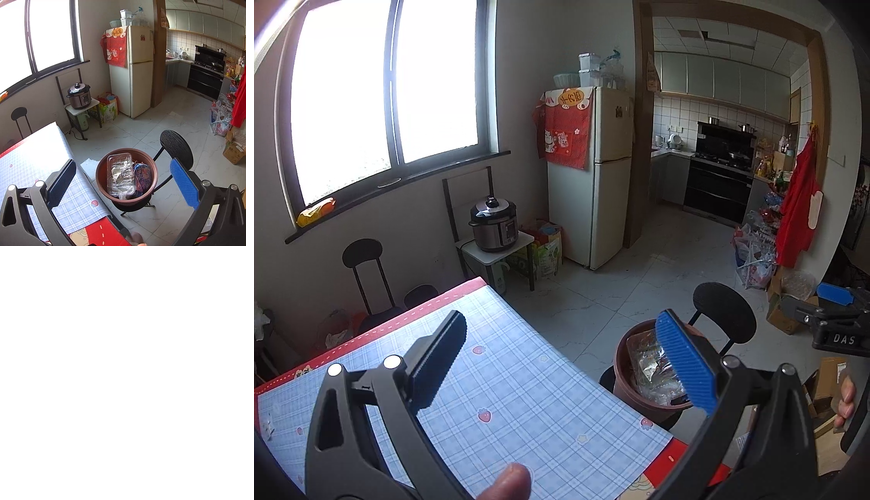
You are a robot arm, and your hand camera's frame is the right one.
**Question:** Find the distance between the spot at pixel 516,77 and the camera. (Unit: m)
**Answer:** 1.357m

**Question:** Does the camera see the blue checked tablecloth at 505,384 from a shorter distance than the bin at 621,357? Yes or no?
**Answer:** yes

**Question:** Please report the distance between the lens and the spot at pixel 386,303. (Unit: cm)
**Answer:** 116.8cm

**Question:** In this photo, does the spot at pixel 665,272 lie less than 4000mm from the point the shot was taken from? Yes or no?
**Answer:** yes

